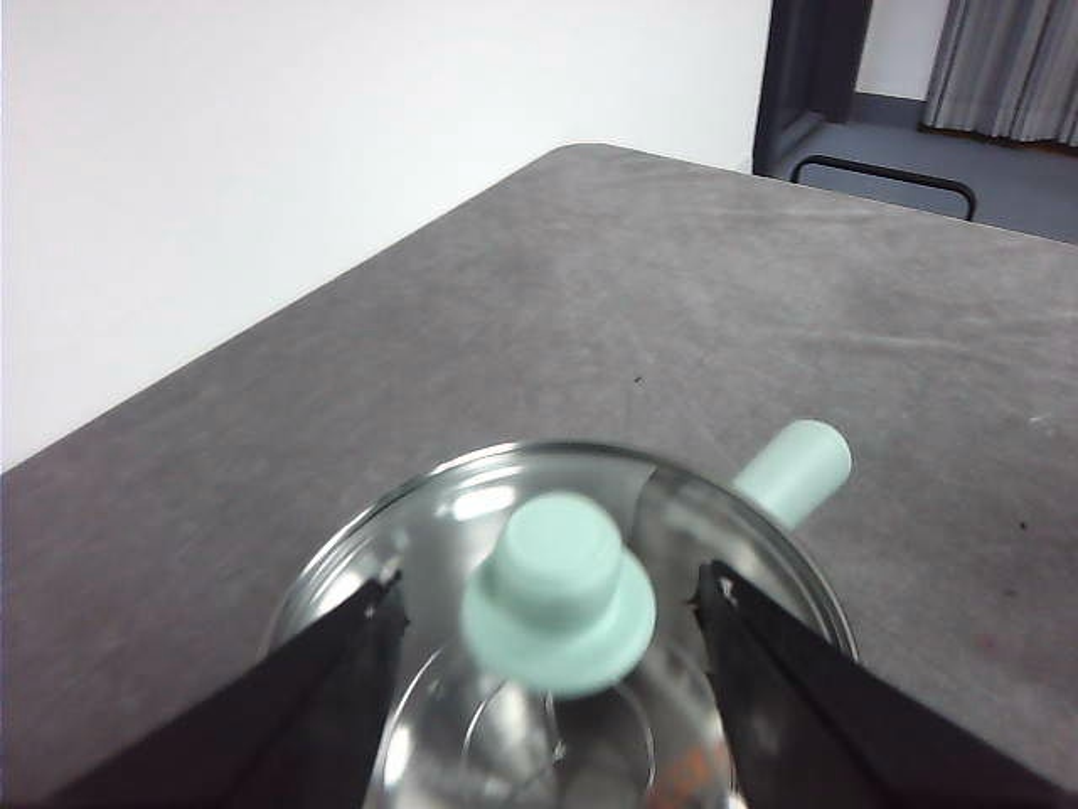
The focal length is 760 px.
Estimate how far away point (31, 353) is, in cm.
47.2
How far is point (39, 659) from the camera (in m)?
0.374
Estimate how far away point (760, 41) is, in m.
1.252
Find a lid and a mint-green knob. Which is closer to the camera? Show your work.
Lid: pixel (474, 737), depth ≈ 24.4 cm
Mint-green knob: pixel (560, 605), depth ≈ 18.2 cm
Comparison: 18.2 < 24.4
Closer to the camera: mint-green knob
